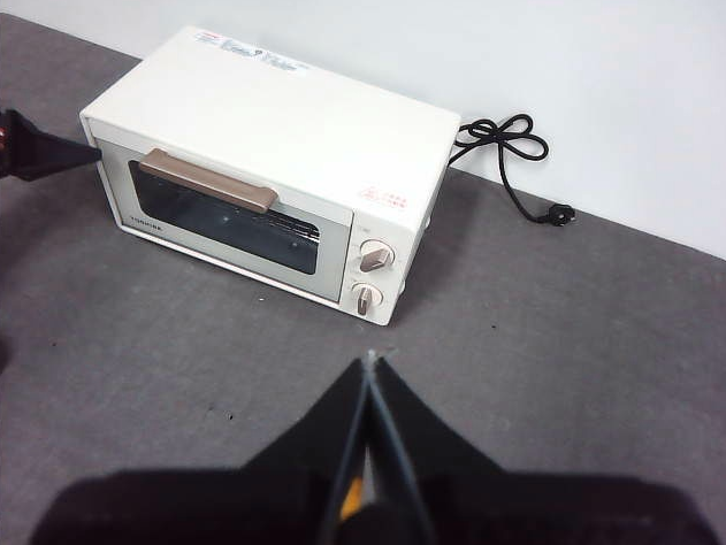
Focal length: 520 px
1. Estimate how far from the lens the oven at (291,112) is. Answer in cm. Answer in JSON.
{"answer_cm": 57.6}
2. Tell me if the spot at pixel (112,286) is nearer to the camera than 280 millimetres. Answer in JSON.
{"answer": false}
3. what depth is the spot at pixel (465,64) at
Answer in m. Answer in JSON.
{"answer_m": 0.748}
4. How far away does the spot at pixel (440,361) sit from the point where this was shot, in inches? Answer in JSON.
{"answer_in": 25.4}
